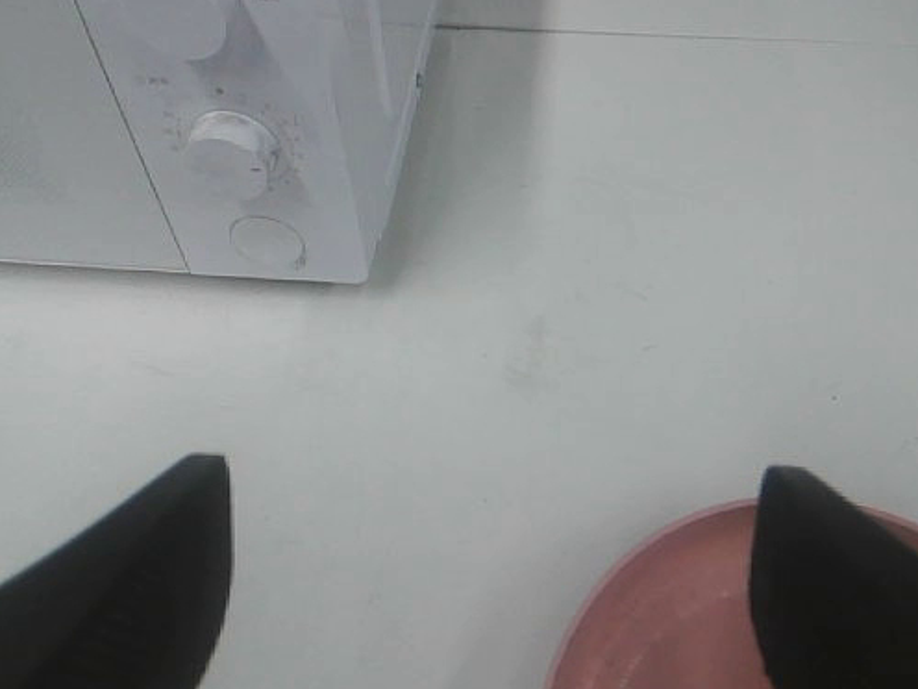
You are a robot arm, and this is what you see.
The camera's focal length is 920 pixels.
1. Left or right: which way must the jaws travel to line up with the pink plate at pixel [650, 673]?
From what I can see, right.
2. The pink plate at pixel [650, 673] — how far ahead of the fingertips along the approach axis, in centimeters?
Approximately 17.1 cm.
